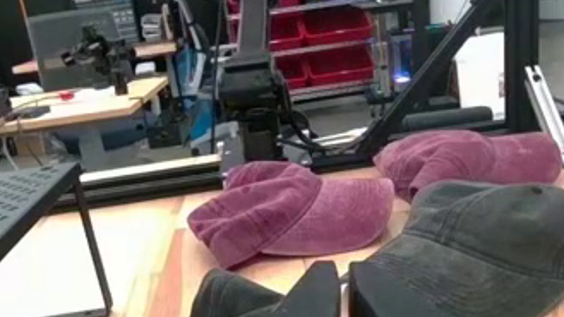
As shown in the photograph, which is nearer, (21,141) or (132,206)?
(132,206)

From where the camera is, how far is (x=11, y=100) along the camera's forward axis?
94.92 inches

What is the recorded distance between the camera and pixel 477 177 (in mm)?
605

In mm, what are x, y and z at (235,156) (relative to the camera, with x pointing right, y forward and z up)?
(-65, 796, 1)

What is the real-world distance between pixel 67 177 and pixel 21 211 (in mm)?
80

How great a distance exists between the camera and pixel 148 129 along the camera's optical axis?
2414 mm

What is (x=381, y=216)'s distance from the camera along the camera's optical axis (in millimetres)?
550

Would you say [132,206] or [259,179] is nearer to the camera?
[259,179]

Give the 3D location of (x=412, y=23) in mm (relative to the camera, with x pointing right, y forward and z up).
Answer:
(919, 3947, 948)

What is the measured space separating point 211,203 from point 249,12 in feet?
1.23

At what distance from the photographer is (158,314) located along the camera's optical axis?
0.47 m

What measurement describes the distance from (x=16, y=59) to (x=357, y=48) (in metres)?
2.54

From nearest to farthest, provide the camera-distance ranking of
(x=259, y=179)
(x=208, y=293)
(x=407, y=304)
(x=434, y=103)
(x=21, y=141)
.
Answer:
(x=407, y=304) → (x=208, y=293) → (x=259, y=179) → (x=434, y=103) → (x=21, y=141)

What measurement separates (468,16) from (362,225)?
0.36 metres

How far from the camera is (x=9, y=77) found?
4.29 meters

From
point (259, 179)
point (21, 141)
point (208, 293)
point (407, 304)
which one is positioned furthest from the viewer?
point (21, 141)

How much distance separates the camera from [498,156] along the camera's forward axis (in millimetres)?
623

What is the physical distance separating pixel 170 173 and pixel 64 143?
181.9 centimetres

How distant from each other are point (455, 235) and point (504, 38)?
428 mm

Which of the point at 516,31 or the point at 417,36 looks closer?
the point at 516,31

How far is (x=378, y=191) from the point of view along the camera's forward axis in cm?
56.4

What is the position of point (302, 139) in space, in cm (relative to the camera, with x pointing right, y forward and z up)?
(3.0, 80.4, 2.6)

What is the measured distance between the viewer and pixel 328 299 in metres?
0.09
